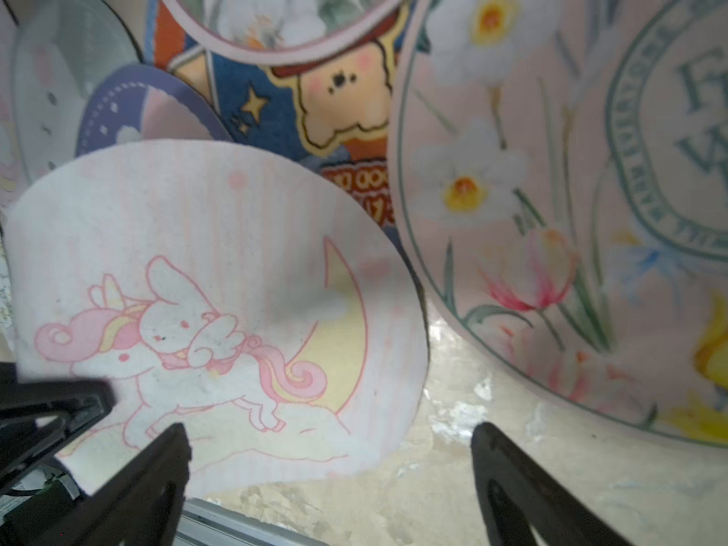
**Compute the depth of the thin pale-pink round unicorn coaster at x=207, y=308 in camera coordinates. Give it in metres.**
0.123 m.

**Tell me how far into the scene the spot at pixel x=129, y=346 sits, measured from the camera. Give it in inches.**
4.8 in.

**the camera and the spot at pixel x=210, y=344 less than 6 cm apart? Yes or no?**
No.

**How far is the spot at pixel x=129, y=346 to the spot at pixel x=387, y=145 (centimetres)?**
13.1 cm.

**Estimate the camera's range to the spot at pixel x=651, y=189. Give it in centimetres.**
9.3 cm.

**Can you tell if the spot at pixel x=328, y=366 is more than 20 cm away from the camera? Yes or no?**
No.

